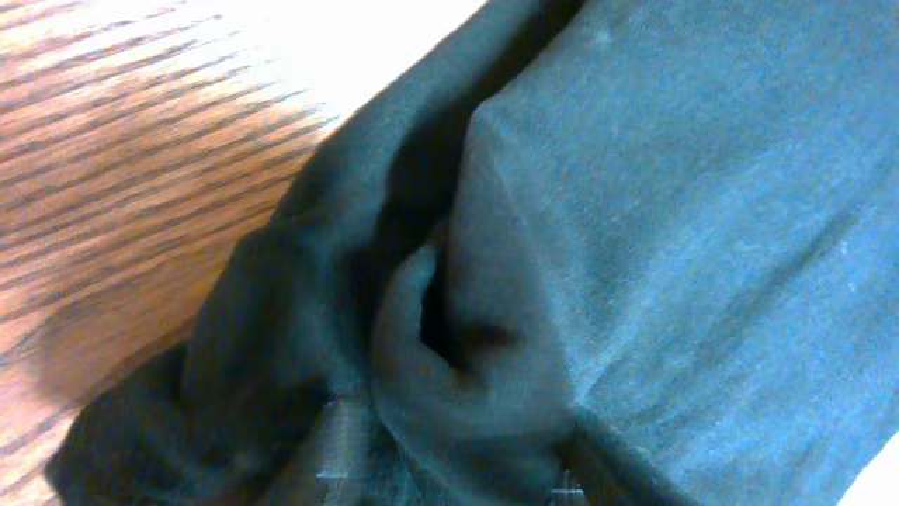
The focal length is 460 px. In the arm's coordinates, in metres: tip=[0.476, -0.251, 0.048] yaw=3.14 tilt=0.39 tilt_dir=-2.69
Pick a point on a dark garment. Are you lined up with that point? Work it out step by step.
Dark garment: at (559, 286)
Where the gripper would land: (446, 415)
Gap right in the image ≈ 0.044 m
Gap up in the image ≈ 0.013 m
Image right, in the arm's axes = (cos(yaw), sin(yaw)) = (cos(3.14), sin(3.14)) = (-1.000, 0.002)
Image up, in the arm's axes = (-sin(yaw), cos(yaw)) = (-0.002, -1.000)
Move = gap right × image right + gap up × image up = 0.044 × (-1.000, 0.002) + 0.013 × (-0.002, -1.000) = (-0.044, -0.013) m
New position = tip + move = (0.476, -0.251) + (-0.044, -0.013) = (0.432, -0.264) m
Length of the move = √((-0.044)² + (-0.013)²) = 0.046 m
Lined up (within 0.02 m)? 0.046 ≥ 0.02, so no
